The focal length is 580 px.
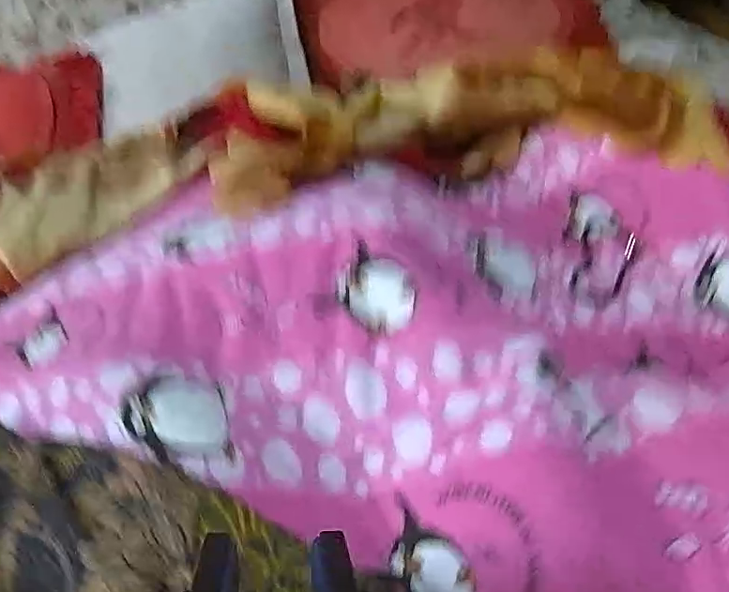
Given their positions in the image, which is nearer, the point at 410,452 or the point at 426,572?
the point at 426,572

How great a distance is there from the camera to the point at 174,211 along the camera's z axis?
386mm

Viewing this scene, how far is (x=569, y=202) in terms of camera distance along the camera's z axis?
39.0 cm

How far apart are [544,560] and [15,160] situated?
665 millimetres

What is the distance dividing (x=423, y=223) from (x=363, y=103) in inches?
6.64

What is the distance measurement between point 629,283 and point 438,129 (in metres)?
0.181

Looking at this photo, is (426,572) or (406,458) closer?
(426,572)

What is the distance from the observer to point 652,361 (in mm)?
297

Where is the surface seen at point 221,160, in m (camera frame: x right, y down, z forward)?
(-0.100, -0.100, 0.404)

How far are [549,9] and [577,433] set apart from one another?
2.180 feet

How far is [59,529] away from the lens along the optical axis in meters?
0.210

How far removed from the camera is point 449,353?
0.245 metres

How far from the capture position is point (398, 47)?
0.706 metres

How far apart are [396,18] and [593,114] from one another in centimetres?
43.3

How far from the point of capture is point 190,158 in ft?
1.376

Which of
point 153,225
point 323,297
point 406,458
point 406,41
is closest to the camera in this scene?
point 406,458

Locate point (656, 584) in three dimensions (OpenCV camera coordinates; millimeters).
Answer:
(110, 96, 170)

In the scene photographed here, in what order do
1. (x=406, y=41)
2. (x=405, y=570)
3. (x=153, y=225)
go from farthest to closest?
1. (x=406, y=41)
2. (x=153, y=225)
3. (x=405, y=570)

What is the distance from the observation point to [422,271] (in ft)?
0.898

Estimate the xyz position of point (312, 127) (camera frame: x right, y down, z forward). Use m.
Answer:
(-0.031, -0.112, 0.368)

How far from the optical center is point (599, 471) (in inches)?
7.60

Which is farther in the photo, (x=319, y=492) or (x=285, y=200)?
(x=285, y=200)

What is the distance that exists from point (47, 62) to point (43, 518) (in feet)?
2.401
